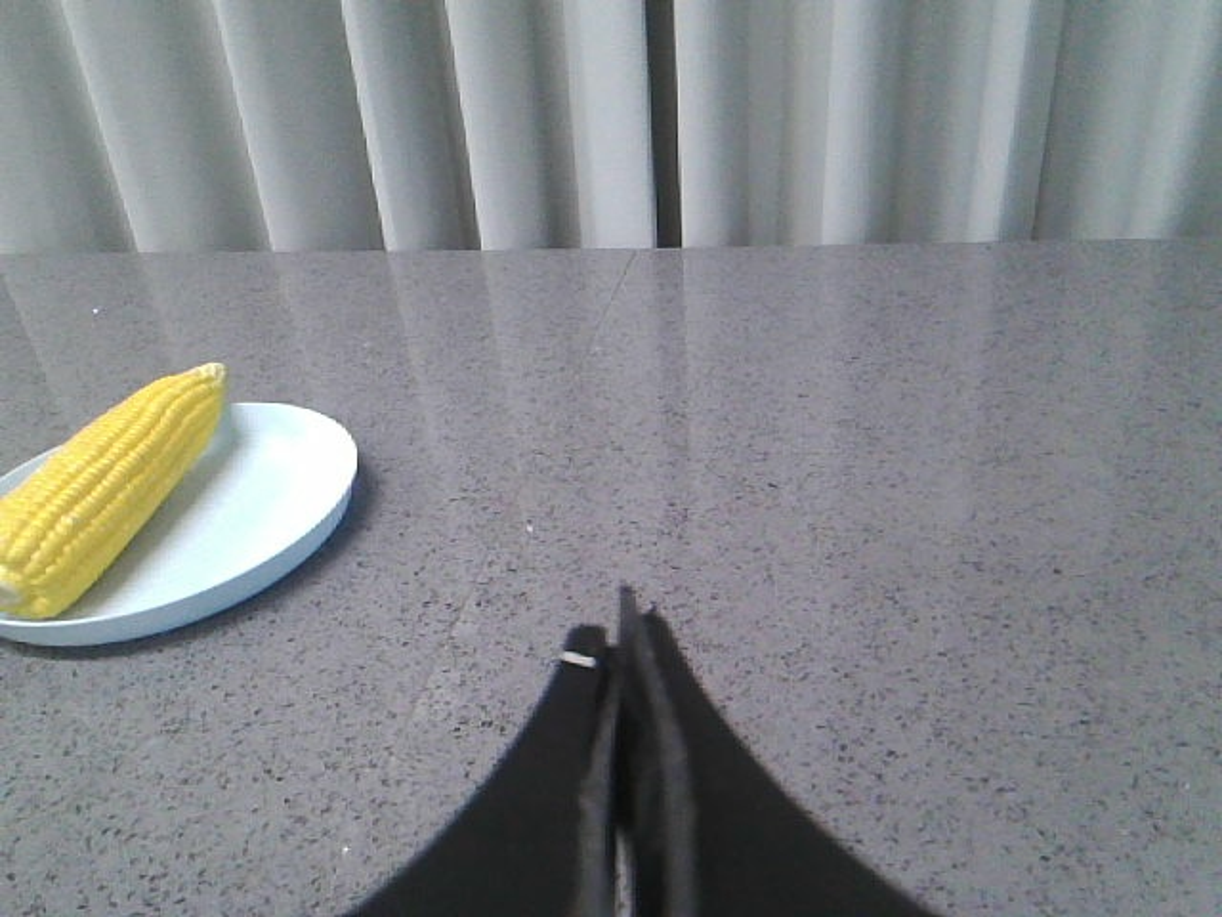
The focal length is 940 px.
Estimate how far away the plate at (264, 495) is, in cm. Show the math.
Physical span ≈ 16.3 cm
Opposite edges: (89, 644), (335, 421)
Span in pixels = √((335 − 89)² + (644 − 421)²) = 332 px
Distance from the camera = focal length × physical span ÷ span in pixels = 940 × 16.3 ÷ 332 = 46.2 cm
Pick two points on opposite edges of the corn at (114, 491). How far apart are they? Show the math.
Physical span ≈ 5.1 cm
Opposite edges: (67, 444), (144, 521)
Span in pixels = √((144 − 67)² + (521 − 444)²) = 109 px
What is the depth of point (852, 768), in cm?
30.3
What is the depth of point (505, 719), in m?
0.332
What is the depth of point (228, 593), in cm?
38.7
